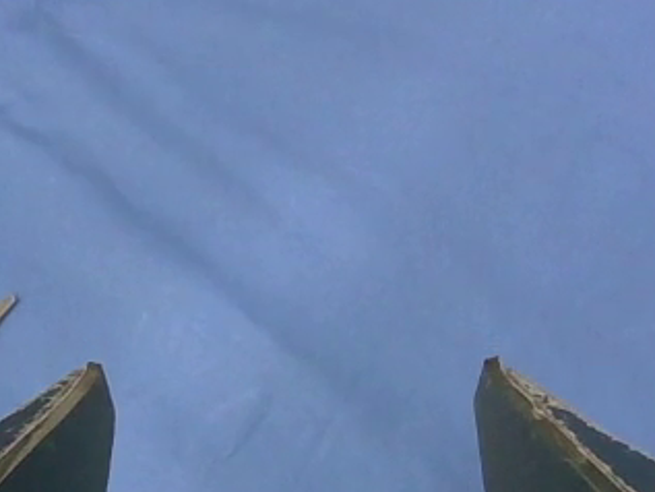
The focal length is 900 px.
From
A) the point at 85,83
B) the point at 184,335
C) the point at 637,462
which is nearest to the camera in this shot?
the point at 637,462

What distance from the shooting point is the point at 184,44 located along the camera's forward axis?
0.347 meters

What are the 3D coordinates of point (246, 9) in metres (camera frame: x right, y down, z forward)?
(-0.032, -0.093, 0.355)

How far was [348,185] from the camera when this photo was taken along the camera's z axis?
0.325m

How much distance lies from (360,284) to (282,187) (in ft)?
0.152

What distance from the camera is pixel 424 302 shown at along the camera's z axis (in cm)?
30.7

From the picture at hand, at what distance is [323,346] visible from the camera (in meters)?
0.299

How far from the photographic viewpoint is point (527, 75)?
34.9cm

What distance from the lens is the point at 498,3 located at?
36.3cm

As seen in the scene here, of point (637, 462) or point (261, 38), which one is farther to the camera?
point (261, 38)

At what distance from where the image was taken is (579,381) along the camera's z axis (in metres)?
0.298

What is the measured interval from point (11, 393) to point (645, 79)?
26.0 centimetres

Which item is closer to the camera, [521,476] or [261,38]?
[521,476]

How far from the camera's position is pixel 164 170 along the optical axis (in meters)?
0.324

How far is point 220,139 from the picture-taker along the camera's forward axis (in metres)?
0.330

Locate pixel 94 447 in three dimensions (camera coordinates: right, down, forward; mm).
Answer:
(-35, 30, 132)

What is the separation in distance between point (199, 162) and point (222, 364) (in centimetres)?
7.7

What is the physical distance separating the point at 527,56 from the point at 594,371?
0.417ft

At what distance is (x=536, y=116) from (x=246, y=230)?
0.118 meters

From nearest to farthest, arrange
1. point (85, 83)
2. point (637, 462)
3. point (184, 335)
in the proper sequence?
1. point (637, 462)
2. point (184, 335)
3. point (85, 83)

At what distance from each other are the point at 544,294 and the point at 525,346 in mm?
21

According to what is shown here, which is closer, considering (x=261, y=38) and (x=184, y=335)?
(x=184, y=335)

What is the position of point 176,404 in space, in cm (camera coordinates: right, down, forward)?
(-4.9, 5.2, 28.8)
